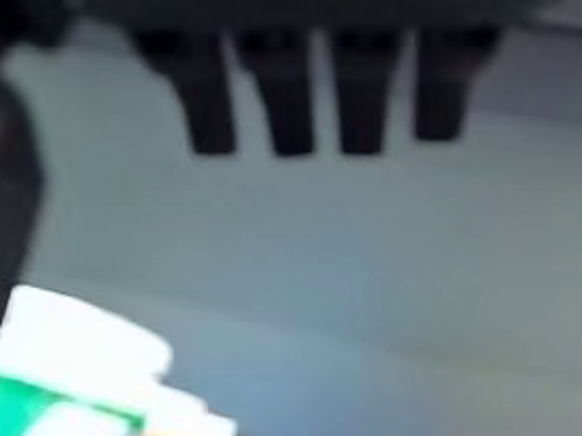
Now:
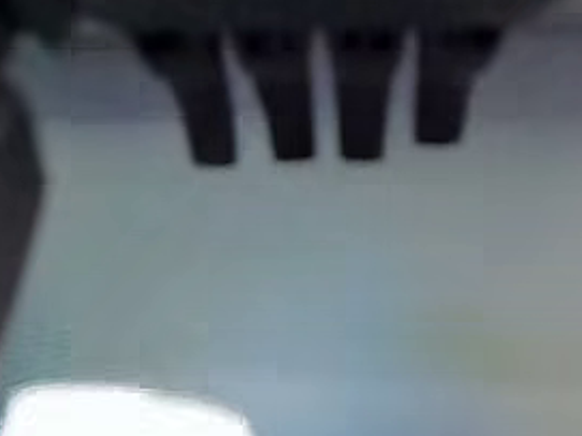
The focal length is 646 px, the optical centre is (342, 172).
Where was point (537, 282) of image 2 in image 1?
[501, 273]
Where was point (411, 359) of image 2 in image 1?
[365, 322]
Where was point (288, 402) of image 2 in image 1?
[241, 339]
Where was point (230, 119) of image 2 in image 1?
on the gripper
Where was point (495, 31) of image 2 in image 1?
on the gripper
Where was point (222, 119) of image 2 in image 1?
on the gripper
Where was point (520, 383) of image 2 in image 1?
[463, 364]
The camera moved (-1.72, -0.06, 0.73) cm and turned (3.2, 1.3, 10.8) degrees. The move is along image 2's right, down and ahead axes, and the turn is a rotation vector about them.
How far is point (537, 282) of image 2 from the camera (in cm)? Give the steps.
Match in image 1: (501, 273)
Lens distortion: small
Without the rotation = (501, 273) rotated by (-3.2, -1.3, -10.8) degrees = (506, 279)
Disparity in x = 506 - 537 = -31 px
Pixels from centre = 506 - 342 = 164 px
Depth = (focal length * move right - pixels from centre * move ahead) / disparity = (646 * (-1.72) - 164 * 0.73) / (-31) = (-1111.12 - 119.72) / (-31) = -1230.84 / (-31) = 39.7 cm
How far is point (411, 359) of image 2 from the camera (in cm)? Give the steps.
Match in image 1: (365, 322)
Lens distortion: small
Without the rotation = (365, 322) rotated by (-3.2, -1.3, -10.8) degrees = (382, 354)
Disparity in x = 382 - 411 = -29 px
Pixels from centre = 382 - 342 = 40 px
Depth = (focal length * move right - pixels from centre * move ahead) / disparity = (646 * (-1.72) - 40 * 0.73) / (-29) = (-1111.12 - 29.2) / (-29) = -1140.32 / (-29) = 39.3 cm
